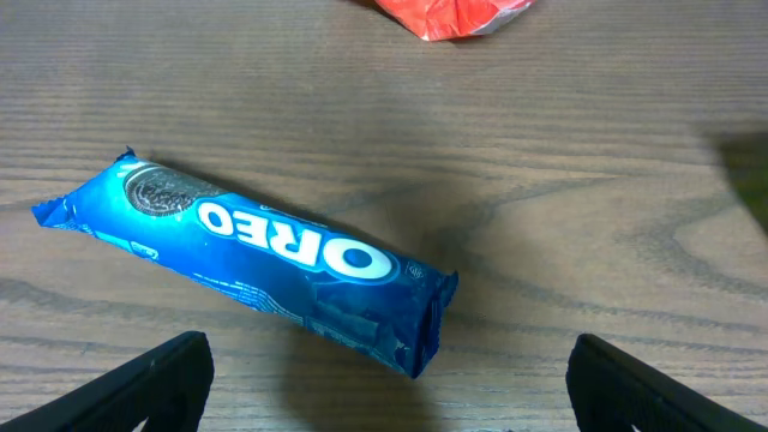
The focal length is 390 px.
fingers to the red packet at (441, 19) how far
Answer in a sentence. That's about 21 cm.
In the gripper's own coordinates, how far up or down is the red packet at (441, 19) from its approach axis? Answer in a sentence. It's 8 cm up in the gripper's frame.
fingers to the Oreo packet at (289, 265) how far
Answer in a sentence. That's about 8 cm.
